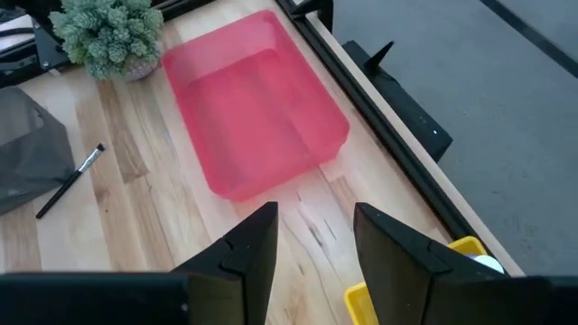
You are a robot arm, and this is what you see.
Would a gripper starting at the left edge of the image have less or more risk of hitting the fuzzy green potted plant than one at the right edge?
More.
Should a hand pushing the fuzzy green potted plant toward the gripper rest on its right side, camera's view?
No.
